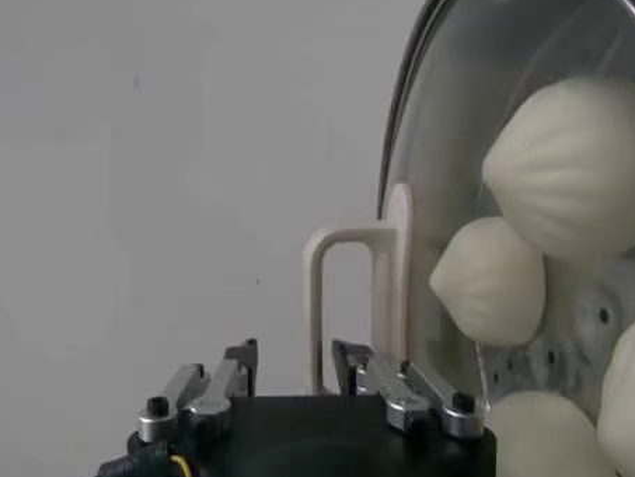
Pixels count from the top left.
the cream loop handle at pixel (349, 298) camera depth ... 53 centimetres.
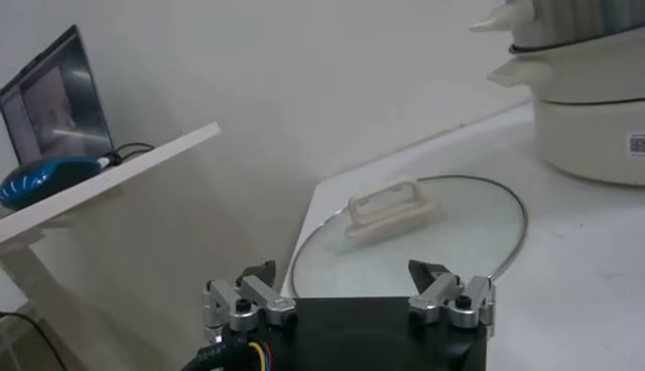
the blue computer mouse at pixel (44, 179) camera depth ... 32 centimetres.
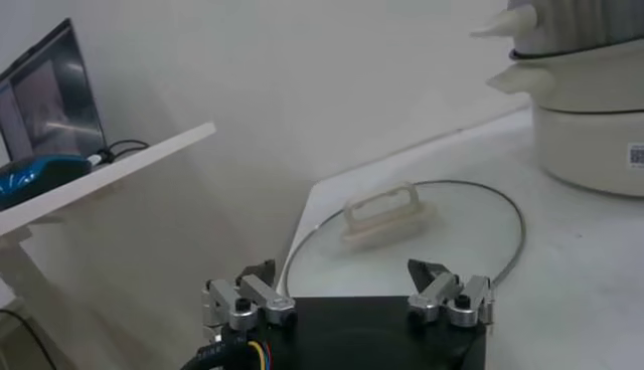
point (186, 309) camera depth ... 95 centimetres.
